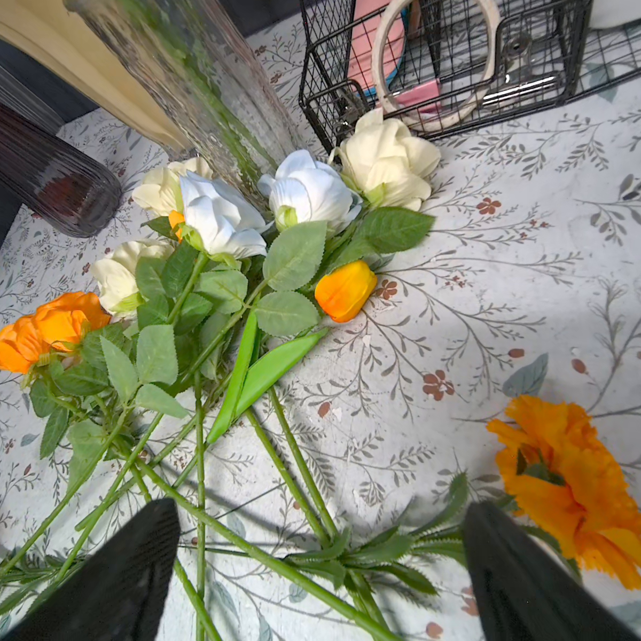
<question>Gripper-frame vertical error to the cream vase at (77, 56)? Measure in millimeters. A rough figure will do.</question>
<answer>131 millimeters up.</answer>
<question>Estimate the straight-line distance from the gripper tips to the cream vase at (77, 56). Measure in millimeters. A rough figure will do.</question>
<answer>About 367 millimeters.</answer>
